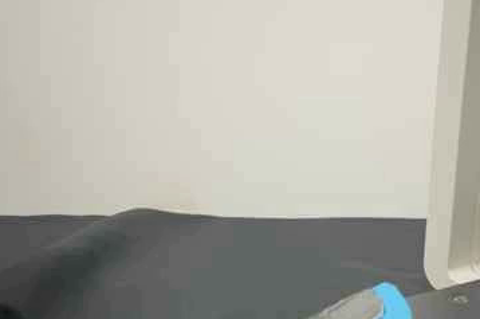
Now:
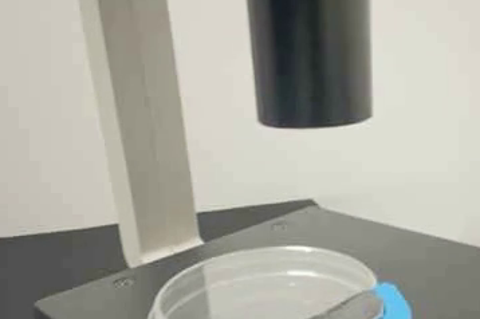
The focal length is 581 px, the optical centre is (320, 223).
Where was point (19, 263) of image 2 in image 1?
[242, 243]
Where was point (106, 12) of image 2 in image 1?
[471, 38]
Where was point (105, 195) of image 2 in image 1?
[316, 190]
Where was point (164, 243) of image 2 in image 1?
[466, 262]
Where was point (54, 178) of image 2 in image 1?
[275, 170]
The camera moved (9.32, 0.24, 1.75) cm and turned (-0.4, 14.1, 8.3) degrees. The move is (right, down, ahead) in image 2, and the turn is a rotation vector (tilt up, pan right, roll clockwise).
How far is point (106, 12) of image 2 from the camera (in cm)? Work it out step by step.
Same point in image 1: (471, 38)
Lens distortion: small
Without the rotation = (471, 38) rotated by (0.4, -14.1, -8.3) degrees = (298, 29)
Shift in x = 298 - 106 = 192 px
Pixels from centre = 298 - 320 = -22 px
Depth = (focal length * move right - pixels from centre * move ahead) / shift = (581 * 9.32 - (-22) * 1.75) / 192 = (5414.92 - (-38.5)) / 192 = 5453.42 / 192 = 28.4 cm
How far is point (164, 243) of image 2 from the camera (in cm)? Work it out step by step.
Same point in image 1: (466, 262)
Lens distortion: small
Without the rotation = (466, 262) rotated by (0.4, -14.1, -8.3) degrees = (324, 246)
Shift in x = 324 - 164 = 160 px
Pixels from centre = 324 - 320 = 4 px
Depth = (focal length * move right - pixels from centre * move ahead) / shift = (581 * 9.32 - 4 * 1.75) / 160 = (5414.92 - 7) / 160 = 5407.92 / 160 = 33.8 cm
